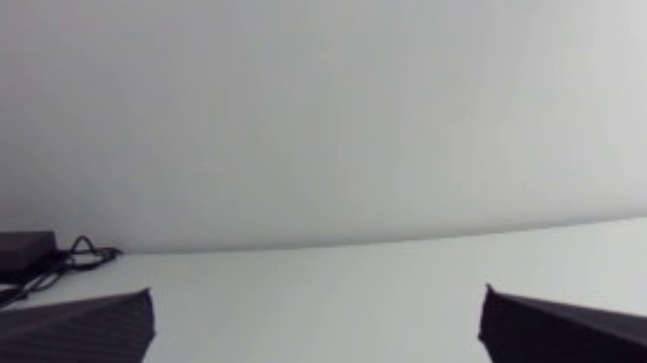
Between point x=218, y=308 and point x=595, y=40, what's closest to the camera? Answer: Point x=218, y=308
Point x=220, y=338 closer than 0.3 m to the lens? Answer: No
Who's closer to the camera, point x=553, y=223 or point x=227, y=304? Answer: Point x=227, y=304
Looking at this photo, what's the depth of point x=447, y=95? Use m. Answer: 0.760 m
How far apart, point to point, are point x=220, y=338 and point x=144, y=149? Use m. Answer: 0.391 m
Let me know the depth of point x=144, y=149. Use m. Answer: 0.802 m
Taking depth into account, what's the distance between point x=595, y=40 and point x=218, y=308? Use m. Answer: 0.676 m
Give me the direct distance from point x=553, y=223 to point x=227, y=304. Use m. Answer: 0.525 m
